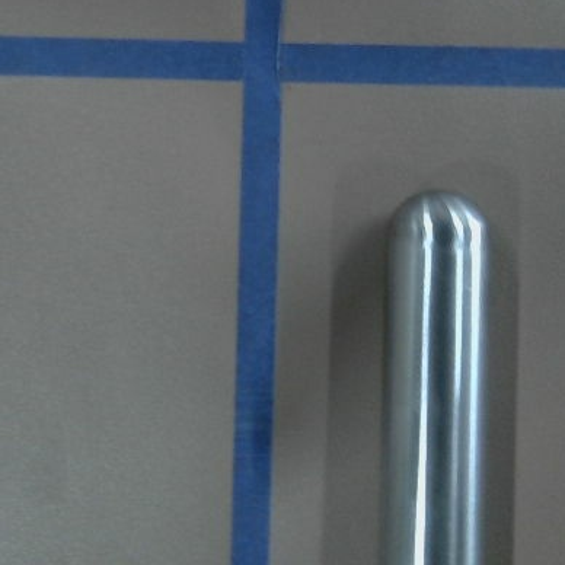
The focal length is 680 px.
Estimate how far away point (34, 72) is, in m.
0.172
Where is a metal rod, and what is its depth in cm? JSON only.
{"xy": [437, 296], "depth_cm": 16.0}
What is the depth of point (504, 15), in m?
0.172
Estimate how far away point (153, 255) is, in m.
0.173
